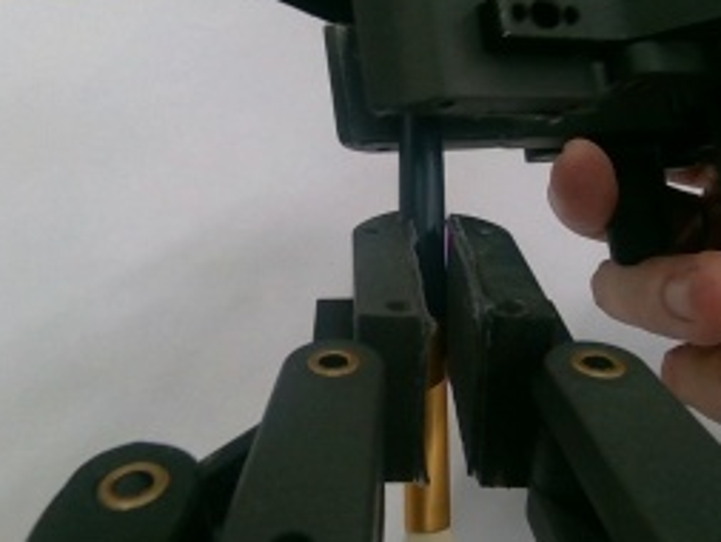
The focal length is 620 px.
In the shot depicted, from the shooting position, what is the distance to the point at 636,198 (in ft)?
0.451

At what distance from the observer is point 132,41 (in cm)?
39.7

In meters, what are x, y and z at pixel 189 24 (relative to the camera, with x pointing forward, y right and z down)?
(0.441, -0.123, -0.177)

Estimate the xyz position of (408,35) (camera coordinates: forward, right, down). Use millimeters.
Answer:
(95, 7, -36)

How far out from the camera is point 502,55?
3.90 inches

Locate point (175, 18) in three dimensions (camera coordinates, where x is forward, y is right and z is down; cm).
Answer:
(44.0, -13.3, -18.1)

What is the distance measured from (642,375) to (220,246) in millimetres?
213

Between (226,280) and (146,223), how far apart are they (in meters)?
0.046

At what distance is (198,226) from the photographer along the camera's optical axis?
268mm

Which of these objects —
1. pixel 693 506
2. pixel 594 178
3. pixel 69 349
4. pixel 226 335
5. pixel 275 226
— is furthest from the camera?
pixel 275 226

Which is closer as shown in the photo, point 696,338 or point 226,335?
point 696,338

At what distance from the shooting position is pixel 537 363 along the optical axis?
8.0 centimetres

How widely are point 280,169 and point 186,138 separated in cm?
5.2

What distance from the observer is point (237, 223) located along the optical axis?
0.906ft

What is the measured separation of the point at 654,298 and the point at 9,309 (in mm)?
198

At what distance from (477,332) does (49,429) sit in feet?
0.492

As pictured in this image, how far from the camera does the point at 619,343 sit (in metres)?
0.274

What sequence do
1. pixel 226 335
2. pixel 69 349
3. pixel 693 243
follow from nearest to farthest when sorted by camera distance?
1. pixel 693 243
2. pixel 69 349
3. pixel 226 335

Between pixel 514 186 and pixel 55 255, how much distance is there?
0.249 meters

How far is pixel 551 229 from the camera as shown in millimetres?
339

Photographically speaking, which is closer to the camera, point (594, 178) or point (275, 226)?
point (594, 178)

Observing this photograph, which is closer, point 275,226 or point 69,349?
point 69,349

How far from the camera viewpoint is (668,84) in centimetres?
10.7
